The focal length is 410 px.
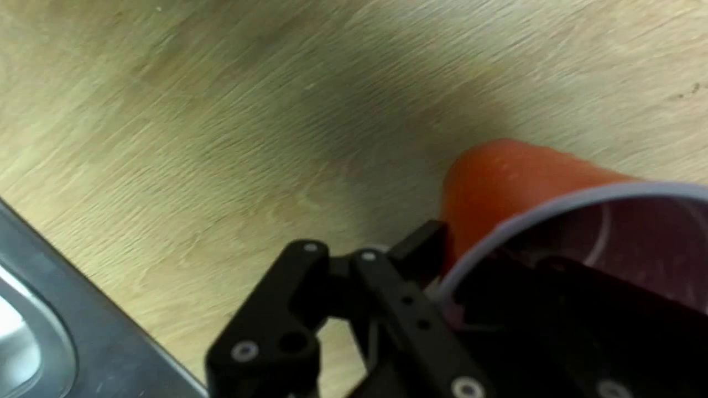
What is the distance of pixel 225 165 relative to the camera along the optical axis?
0.270 m

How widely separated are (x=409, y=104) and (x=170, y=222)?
0.188 meters

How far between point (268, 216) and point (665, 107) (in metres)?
0.254

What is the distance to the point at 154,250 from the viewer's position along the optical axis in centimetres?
30.5

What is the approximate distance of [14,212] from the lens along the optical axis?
0.981ft

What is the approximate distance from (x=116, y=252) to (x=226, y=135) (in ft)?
0.448

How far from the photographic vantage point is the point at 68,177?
0.280 meters

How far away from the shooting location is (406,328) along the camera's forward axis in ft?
0.293

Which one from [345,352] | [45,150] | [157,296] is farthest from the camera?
[157,296]

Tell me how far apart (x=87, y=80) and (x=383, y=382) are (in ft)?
0.865

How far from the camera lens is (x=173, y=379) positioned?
0.375m

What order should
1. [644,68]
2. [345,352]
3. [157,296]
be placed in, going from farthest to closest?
[157,296] > [644,68] > [345,352]

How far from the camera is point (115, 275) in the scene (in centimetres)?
31.9

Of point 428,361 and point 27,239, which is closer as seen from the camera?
point 428,361

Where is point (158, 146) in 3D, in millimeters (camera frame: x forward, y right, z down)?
(266, -130, -35)

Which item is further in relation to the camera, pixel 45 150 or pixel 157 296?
pixel 157 296

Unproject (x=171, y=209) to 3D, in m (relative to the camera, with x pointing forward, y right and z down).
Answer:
(0.288, -0.132, 0.006)

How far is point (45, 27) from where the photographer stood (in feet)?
0.775

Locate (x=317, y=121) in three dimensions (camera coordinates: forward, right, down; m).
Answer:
(0.253, -0.025, -0.049)

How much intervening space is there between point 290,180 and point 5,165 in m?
0.197

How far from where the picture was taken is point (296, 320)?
3.77 inches

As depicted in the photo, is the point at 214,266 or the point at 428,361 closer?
the point at 428,361

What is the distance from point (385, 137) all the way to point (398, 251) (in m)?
0.134
